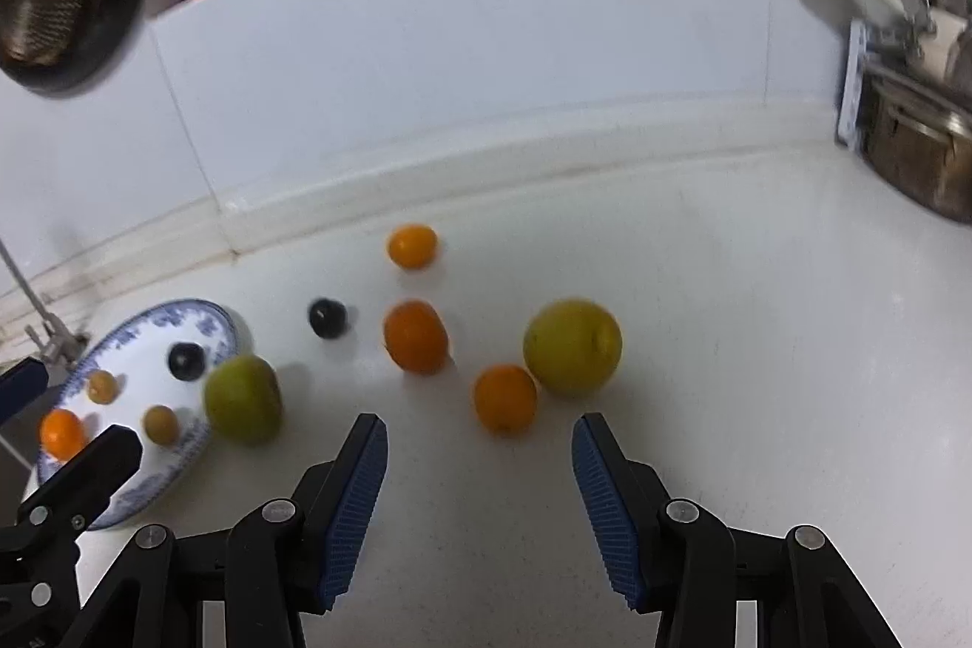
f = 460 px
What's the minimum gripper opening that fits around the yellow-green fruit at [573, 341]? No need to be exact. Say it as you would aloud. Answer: five centimetres
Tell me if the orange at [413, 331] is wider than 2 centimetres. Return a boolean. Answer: true
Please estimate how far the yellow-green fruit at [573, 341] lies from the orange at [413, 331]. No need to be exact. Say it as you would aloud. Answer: eight centimetres
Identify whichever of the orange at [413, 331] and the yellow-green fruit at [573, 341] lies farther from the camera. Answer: the orange
